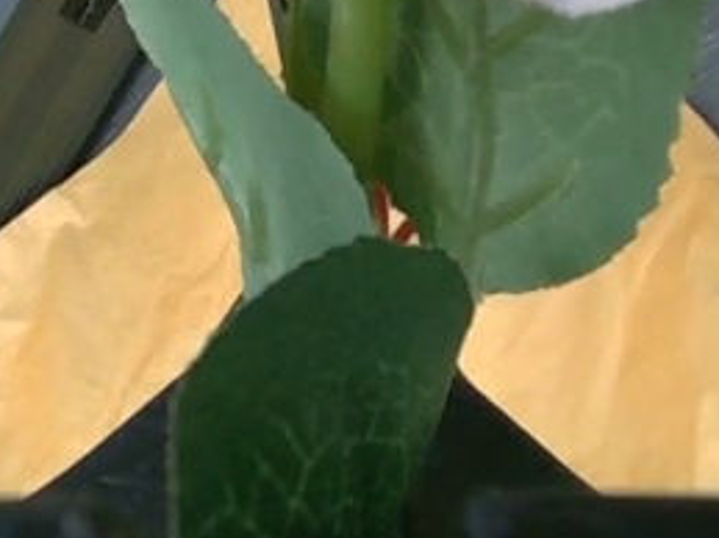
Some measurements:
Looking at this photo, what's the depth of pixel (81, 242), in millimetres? 622 millimetres
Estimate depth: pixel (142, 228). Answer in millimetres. 601 millimetres
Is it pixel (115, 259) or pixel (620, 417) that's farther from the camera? Pixel (115, 259)
